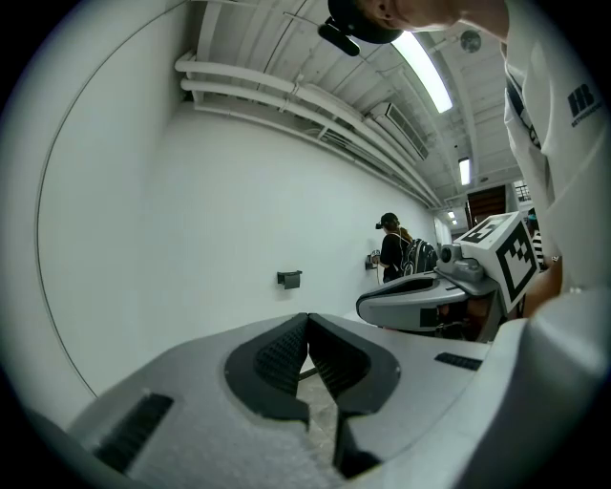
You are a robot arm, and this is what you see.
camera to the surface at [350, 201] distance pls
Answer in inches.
approximately 67.4 in
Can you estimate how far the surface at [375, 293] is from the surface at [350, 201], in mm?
approximately 1733 mm
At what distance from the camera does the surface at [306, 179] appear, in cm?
approximately 141.0 cm
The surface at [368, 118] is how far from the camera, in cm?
approximately 123.1 cm
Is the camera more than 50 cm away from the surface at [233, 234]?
yep
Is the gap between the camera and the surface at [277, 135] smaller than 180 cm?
yep
